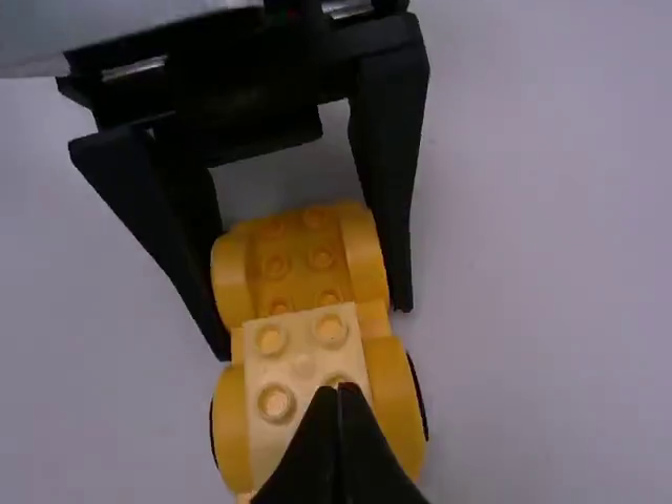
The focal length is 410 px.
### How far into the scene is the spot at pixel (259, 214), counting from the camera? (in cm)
Approx. 17.4 cm.

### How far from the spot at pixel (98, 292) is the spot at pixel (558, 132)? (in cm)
Approx. 20.2 cm.

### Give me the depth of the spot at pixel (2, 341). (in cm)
Approx. 16.1 cm.

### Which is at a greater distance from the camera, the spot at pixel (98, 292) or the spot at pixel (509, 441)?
The spot at pixel (98, 292).

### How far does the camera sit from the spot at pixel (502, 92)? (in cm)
Approx. 18.8 cm.

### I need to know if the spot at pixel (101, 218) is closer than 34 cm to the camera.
Yes.

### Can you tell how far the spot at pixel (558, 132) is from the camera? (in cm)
Approx. 17.4 cm.

